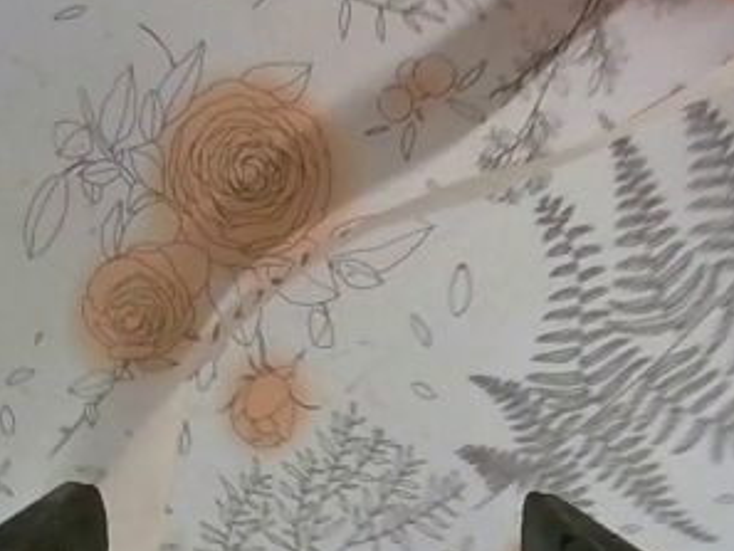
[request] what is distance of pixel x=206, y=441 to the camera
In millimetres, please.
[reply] 240mm, roughly.
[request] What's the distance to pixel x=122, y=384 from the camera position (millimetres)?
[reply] 236mm from the camera.
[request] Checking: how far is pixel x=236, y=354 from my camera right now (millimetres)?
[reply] About 237mm from the camera.
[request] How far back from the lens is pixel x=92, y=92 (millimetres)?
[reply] Looks like 225mm.
